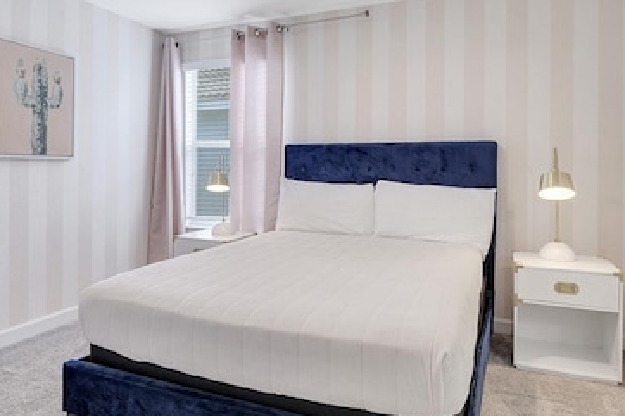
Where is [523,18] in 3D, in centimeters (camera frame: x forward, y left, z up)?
(308, -143, 130)

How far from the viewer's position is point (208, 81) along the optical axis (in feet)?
13.6

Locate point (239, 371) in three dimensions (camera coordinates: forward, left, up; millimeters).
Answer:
(1531, 249, -533)

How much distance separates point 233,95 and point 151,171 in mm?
1073

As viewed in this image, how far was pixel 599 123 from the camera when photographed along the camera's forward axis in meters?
3.00

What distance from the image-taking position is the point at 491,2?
3.14m

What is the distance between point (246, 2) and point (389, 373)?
9.67 ft

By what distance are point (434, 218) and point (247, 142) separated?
5.47 feet

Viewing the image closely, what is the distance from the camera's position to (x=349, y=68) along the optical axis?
357 centimetres

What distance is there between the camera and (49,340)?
2.96 meters

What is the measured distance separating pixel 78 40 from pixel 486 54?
2.99 m

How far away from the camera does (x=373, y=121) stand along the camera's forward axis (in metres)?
3.53

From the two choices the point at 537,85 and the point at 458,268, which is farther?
the point at 537,85

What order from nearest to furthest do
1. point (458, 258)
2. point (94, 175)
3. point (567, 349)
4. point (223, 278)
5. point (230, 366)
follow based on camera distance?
point (230, 366), point (223, 278), point (458, 258), point (567, 349), point (94, 175)

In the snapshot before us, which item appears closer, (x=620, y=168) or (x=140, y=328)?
(x=140, y=328)

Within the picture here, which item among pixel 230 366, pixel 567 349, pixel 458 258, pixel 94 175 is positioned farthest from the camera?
pixel 94 175

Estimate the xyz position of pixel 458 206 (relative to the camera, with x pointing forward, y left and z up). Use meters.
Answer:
(3.01, -0.93, 0.03)

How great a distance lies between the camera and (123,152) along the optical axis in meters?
3.77

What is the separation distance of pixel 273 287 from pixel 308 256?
655 millimetres

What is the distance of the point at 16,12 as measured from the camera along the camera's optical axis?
2746mm

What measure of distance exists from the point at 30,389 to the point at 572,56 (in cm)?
375

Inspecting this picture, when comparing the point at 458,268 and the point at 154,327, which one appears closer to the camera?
the point at 154,327

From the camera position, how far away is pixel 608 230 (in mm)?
3042
